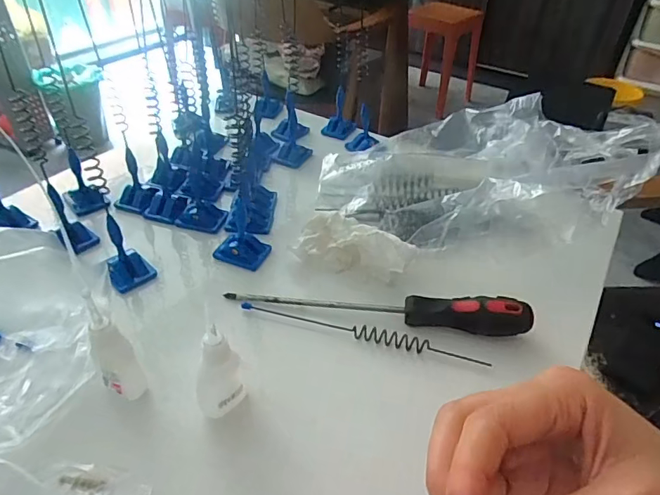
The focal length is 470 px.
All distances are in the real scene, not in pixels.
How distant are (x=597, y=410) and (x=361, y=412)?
169mm

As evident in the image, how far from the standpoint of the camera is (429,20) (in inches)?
85.72

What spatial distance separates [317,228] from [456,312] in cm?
14.4

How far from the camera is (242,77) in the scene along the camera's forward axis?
1508 millimetres

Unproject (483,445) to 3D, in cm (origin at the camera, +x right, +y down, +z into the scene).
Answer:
(5.6, 7.2, 17.1)

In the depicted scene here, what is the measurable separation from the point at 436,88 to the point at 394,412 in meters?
2.406

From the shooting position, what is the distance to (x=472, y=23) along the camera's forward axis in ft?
7.317

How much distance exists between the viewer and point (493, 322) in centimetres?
35.4

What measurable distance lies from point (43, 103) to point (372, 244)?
1.887 metres

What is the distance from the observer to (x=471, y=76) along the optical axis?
8.337 feet

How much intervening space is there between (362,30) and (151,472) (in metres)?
1.326

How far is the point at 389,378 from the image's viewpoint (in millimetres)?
342

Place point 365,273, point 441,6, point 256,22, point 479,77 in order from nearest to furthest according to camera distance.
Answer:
point 365,273, point 256,22, point 441,6, point 479,77

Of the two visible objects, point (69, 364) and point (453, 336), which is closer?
point (69, 364)

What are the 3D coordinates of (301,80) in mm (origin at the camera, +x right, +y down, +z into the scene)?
(-86, -512, 1443)

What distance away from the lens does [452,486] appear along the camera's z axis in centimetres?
16.5

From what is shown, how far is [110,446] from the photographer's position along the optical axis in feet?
0.931

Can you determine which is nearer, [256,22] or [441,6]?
[256,22]

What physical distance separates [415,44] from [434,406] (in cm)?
259.2

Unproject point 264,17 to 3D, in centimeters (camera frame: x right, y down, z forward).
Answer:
(-18.5, -65.2, 133.2)

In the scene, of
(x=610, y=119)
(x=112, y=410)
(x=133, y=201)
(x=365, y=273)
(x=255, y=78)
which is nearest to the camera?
(x=112, y=410)

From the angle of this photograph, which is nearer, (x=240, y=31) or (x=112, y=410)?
(x=112, y=410)

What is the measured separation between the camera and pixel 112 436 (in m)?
0.290
